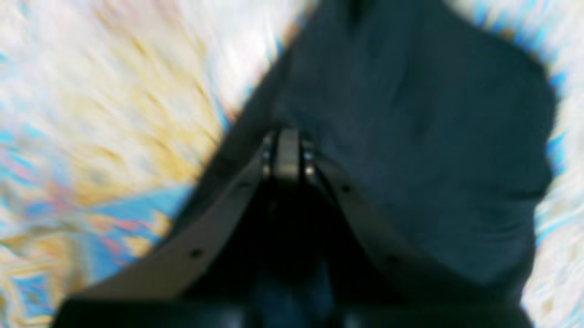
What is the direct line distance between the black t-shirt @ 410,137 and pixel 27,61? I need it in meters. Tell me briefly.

A string stretched from the black t-shirt @ 410,137 to pixel 27,61 would measure 0.232m.

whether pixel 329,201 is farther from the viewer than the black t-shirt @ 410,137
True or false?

False.

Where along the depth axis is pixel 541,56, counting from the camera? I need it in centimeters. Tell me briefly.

From where the picture was taken, pixel 541,56 is about 16.6cm away.

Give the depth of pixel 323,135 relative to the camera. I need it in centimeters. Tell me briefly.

The z-distance from the camera to pixel 323,135 is 14.4cm.

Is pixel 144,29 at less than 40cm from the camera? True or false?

True.

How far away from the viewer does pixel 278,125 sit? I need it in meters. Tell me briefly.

Along the camera's viewing axis, pixel 278,125 is 0.142m out.

